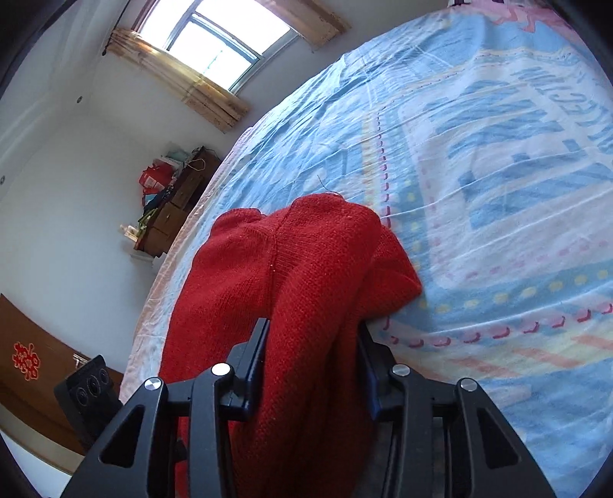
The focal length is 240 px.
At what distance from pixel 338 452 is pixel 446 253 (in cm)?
10.6

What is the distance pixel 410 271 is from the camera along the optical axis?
10.7 centimetres

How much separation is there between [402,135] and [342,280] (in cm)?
15.1

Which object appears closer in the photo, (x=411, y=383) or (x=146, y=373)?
(x=411, y=383)

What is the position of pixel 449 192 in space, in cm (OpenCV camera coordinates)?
(8.1, -4.1, 11.4)

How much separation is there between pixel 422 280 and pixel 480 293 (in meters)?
0.031

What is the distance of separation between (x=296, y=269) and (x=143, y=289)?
91.98 inches

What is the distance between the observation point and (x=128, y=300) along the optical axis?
1681 mm

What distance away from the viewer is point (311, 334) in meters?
0.085

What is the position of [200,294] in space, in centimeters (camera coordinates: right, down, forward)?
(-8.5, 2.4, 17.0)

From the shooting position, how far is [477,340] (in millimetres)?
73

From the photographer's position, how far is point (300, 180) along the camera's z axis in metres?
0.253

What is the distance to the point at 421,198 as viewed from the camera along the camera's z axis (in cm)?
12.6

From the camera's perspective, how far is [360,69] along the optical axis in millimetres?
384

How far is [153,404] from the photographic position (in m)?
0.054

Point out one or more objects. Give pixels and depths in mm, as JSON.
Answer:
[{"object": "sweater", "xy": [299, 276], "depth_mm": 102}, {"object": "cluttered wooden dresser", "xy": [172, 215], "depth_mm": 1725}, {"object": "sheet", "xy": [478, 192], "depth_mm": 99}]

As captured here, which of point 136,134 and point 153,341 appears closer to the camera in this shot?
point 153,341

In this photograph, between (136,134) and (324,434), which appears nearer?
(324,434)
